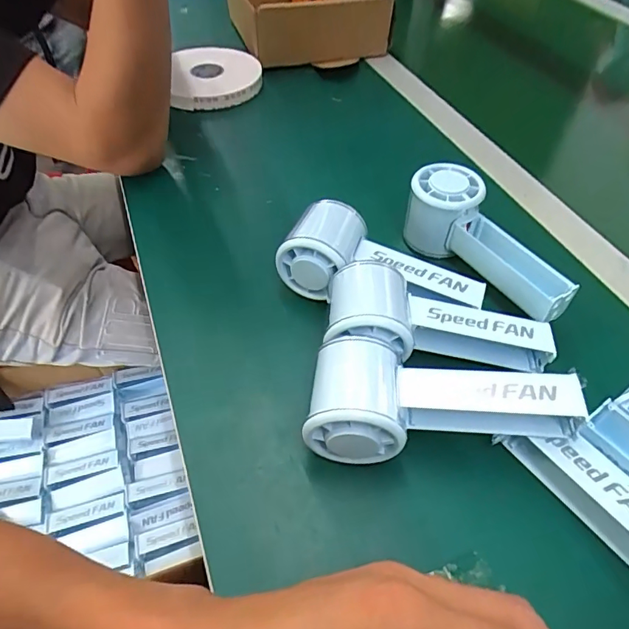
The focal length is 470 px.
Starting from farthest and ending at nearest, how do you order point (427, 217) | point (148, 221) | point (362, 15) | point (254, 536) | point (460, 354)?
point (362, 15) → point (148, 221) → point (427, 217) → point (460, 354) → point (254, 536)

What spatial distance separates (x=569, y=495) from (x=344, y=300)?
0.18 m

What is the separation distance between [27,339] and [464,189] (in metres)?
0.57

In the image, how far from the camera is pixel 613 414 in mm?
283

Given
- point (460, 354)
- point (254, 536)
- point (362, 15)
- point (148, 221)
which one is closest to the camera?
point (254, 536)

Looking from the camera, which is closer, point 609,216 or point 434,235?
point 434,235

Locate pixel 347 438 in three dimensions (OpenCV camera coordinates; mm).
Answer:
(18, 68, 260)

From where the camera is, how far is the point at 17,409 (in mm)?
735

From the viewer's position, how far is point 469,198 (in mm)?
366

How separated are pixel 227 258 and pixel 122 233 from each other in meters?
0.39

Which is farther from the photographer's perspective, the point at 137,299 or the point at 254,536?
the point at 137,299

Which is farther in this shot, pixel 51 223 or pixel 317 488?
pixel 51 223

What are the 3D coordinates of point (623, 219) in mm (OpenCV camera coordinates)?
(1135, -348, 1744)

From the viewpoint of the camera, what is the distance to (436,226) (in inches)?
15.10

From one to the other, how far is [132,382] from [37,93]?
0.50 meters

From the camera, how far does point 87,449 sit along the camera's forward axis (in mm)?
701

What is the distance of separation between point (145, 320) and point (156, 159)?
0.847ft

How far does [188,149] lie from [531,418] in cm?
42.1

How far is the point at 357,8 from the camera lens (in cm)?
61.7

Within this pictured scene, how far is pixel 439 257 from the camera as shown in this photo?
0.40 metres

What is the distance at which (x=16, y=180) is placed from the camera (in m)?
0.65

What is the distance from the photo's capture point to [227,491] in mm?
279

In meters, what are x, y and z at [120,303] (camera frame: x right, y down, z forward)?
(-0.264, -0.015, 0.644)
